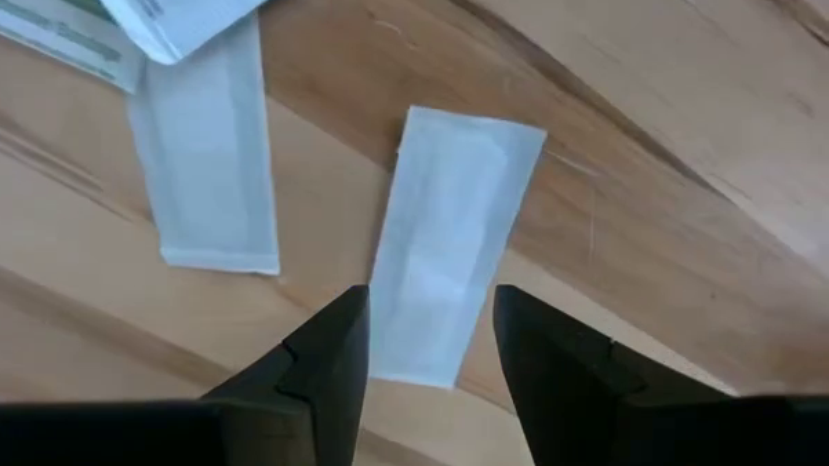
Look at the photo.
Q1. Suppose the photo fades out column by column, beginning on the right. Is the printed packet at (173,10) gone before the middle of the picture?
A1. no

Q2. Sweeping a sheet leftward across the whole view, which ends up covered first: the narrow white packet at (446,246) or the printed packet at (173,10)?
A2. the narrow white packet

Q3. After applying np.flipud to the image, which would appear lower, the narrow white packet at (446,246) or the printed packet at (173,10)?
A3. the printed packet

